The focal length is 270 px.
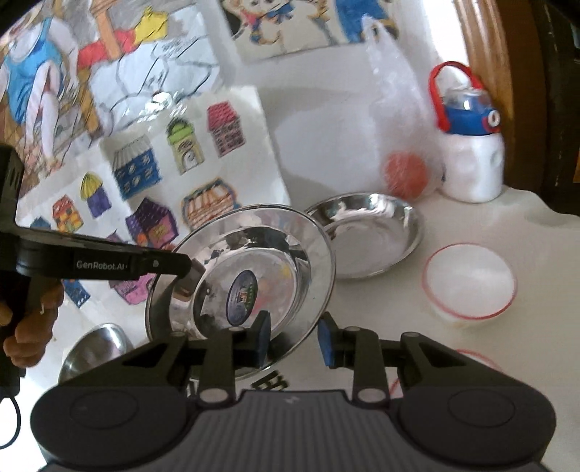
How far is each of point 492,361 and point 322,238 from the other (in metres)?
0.196

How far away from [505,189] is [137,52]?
0.564 meters

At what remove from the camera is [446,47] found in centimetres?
28.8

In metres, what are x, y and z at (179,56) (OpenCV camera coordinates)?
(-0.124, -0.212, 0.215)

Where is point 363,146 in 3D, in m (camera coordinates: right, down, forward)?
(0.101, -0.153, 0.357)

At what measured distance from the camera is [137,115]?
0.230 meters

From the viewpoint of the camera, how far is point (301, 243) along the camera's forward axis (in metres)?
0.191

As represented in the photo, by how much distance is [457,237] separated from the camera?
310 mm

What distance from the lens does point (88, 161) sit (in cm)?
22.8

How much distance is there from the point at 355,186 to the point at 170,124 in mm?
269

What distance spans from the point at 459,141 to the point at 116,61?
16.60 inches

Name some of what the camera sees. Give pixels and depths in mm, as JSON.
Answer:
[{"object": "blue lid", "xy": [465, 121], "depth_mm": 262}, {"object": "steel bowl", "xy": [96, 350], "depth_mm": 256}, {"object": "orange ball", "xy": [404, 174], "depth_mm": 331}, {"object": "sticker", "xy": [241, 298], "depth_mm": 186}]

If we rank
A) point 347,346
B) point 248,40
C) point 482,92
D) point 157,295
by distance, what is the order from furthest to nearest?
point 482,92
point 248,40
point 157,295
point 347,346

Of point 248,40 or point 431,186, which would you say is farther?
point 431,186

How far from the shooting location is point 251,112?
28.1 centimetres

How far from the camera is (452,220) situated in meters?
0.332

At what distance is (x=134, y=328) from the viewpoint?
347 mm

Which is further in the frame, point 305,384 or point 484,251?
point 484,251
